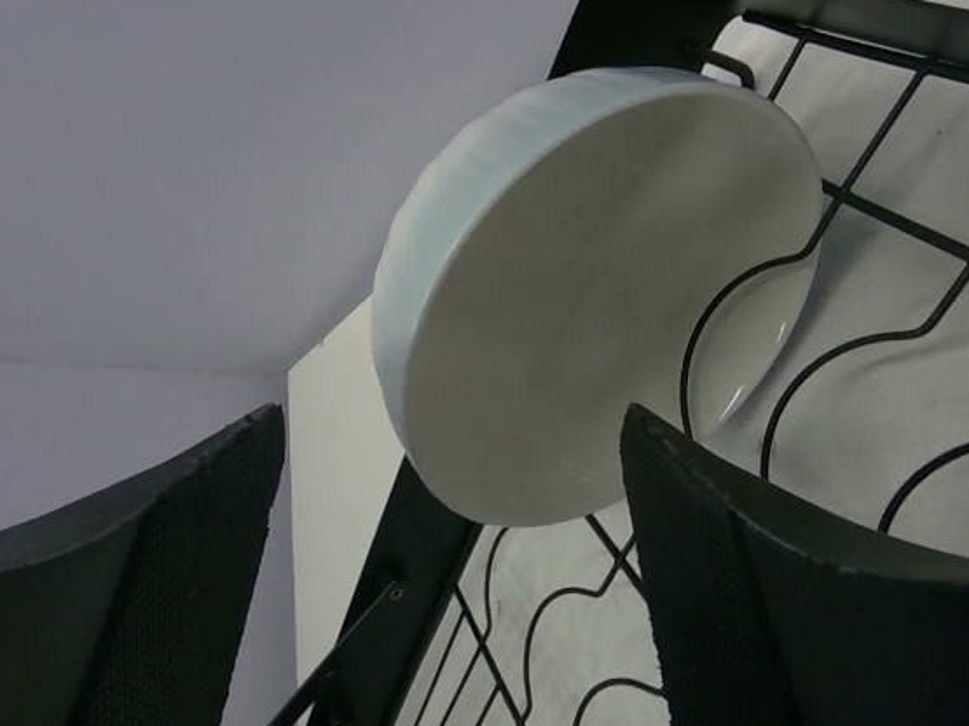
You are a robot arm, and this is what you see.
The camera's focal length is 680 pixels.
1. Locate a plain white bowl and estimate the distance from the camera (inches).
column 597, row 287, 7 in
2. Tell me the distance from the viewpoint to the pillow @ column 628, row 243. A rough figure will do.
I don't see any pillow in this image.
